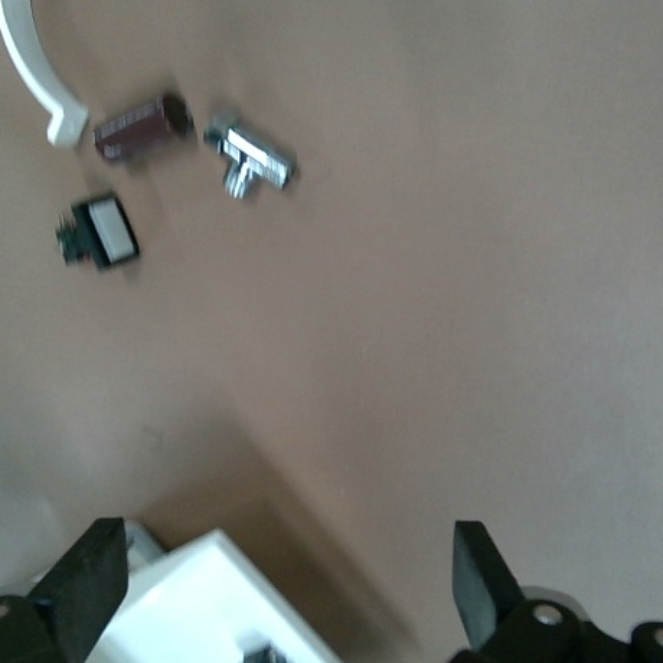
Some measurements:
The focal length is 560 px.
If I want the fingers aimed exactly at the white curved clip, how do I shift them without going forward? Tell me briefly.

Approximately 163 mm to the left and 197 mm up.

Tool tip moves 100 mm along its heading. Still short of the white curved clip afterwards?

Yes

